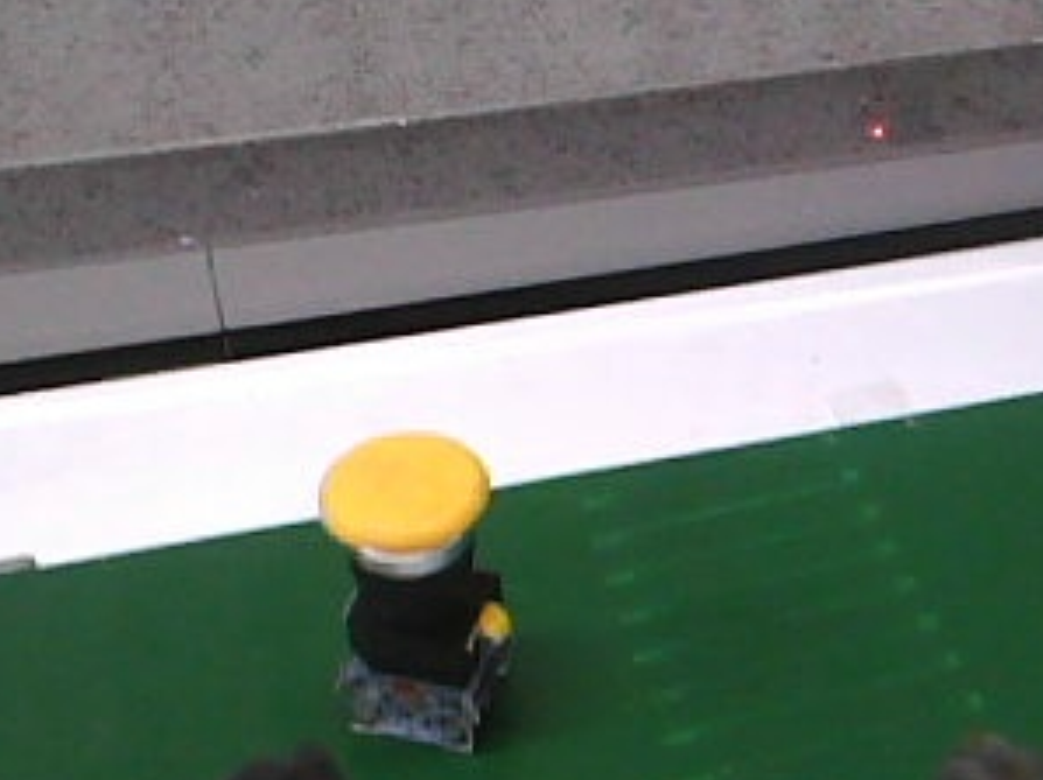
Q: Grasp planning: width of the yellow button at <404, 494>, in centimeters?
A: 3.7 centimeters
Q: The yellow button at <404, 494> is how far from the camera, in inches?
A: 15.3 inches
